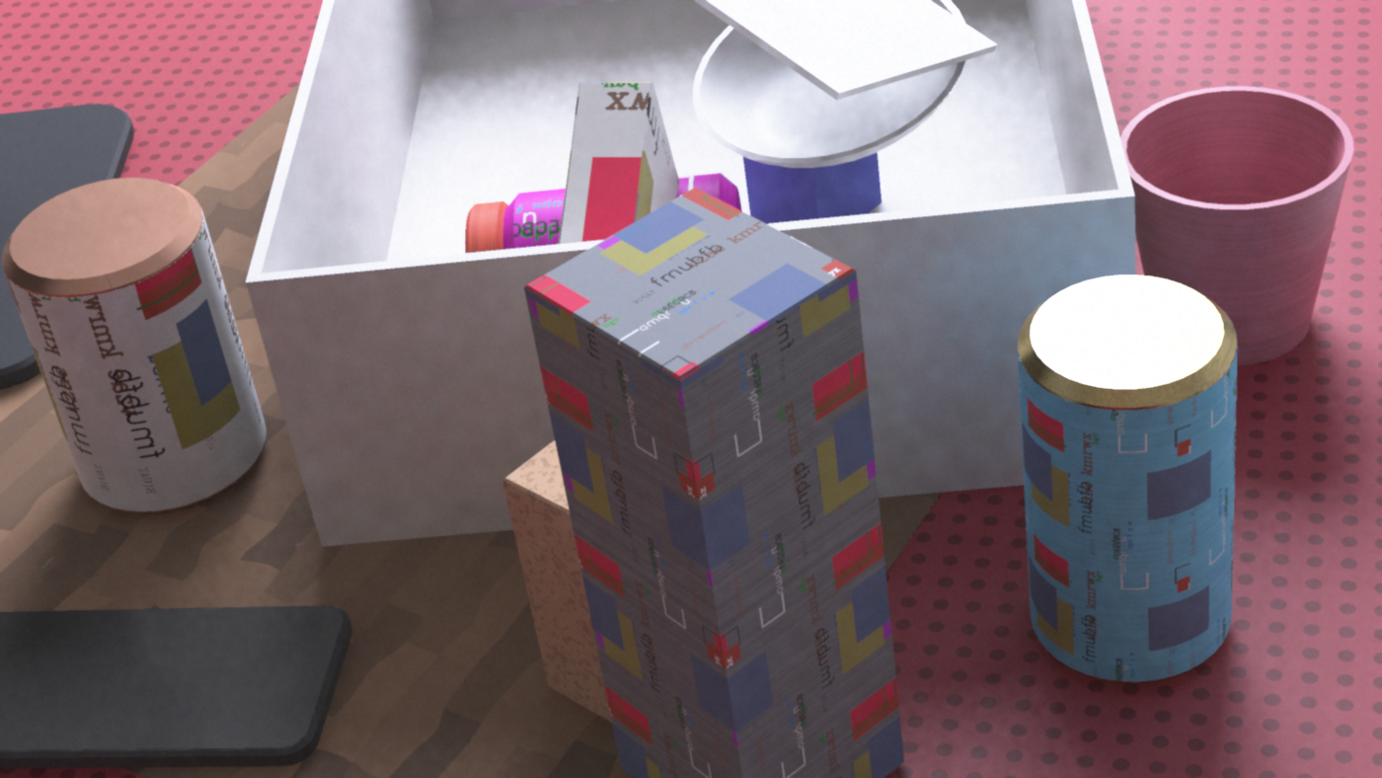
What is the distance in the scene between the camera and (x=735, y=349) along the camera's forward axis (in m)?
0.623

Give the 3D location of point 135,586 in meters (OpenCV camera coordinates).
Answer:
(-0.204, 0.073, 0.875)

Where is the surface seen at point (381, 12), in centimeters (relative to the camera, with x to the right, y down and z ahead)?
(-13.8, -16.8, 106.1)

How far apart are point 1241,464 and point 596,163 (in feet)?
0.838

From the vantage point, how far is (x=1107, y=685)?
30.56 inches

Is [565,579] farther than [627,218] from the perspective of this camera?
No

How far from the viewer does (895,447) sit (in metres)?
0.849

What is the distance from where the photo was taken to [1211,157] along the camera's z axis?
919 millimetres

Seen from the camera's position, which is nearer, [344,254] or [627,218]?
[627,218]

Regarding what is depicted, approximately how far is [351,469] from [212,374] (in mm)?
70

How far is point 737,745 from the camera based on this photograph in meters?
0.694

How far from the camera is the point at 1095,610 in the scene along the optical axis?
755 mm

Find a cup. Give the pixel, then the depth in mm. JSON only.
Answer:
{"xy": [1240, 241], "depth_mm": 854}

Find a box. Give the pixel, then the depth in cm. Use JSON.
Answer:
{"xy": [724, 496], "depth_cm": 64.4}

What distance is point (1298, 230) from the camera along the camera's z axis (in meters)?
0.855

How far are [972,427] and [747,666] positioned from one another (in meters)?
0.193

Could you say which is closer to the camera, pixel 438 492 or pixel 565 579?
pixel 565 579

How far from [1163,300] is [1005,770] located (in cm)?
15.6

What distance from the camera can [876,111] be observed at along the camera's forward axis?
975 mm
